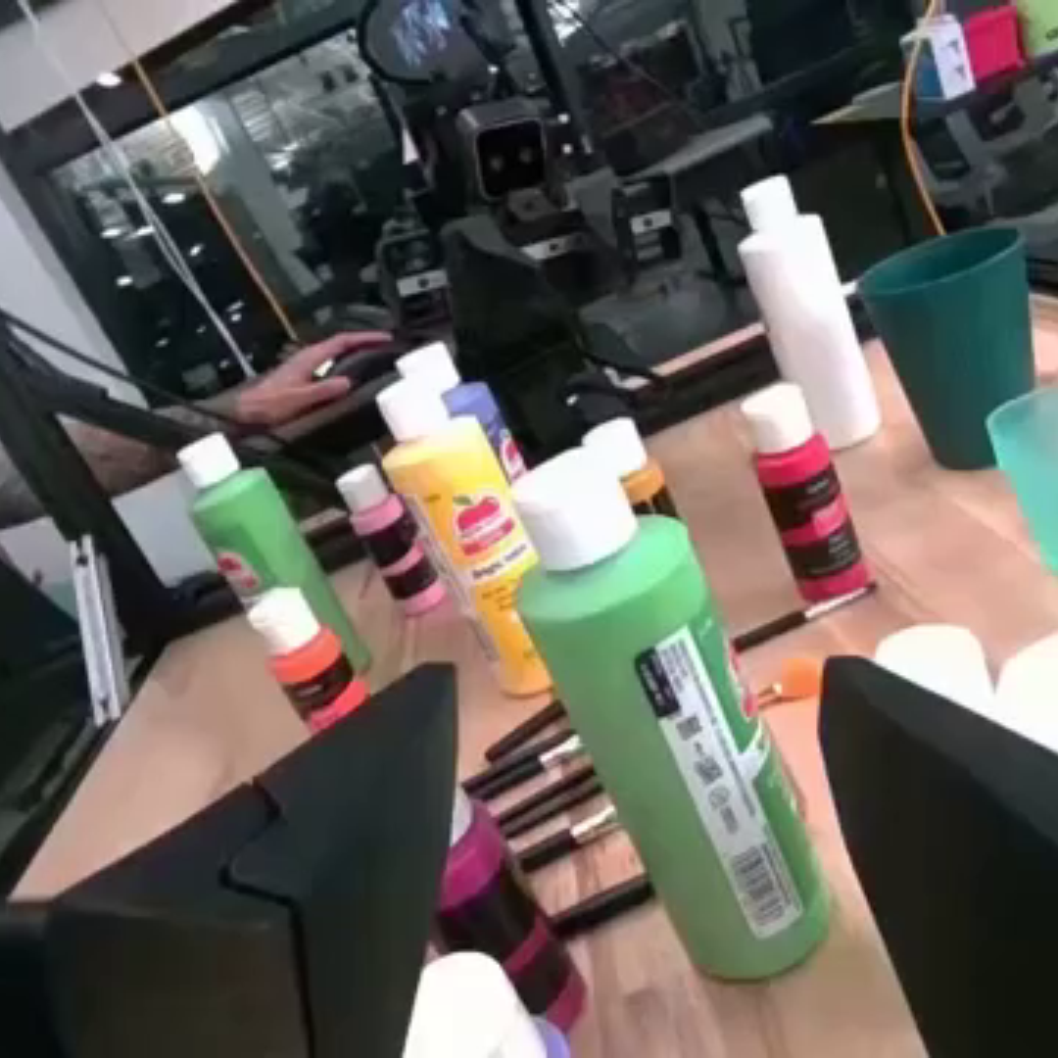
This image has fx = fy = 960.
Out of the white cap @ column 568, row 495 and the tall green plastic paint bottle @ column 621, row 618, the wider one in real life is the tall green plastic paint bottle.
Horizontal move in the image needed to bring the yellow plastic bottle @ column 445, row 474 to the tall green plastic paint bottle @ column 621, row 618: right.
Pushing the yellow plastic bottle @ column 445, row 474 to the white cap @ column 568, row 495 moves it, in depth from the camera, closer
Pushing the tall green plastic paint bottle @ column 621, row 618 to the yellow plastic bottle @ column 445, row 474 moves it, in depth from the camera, farther
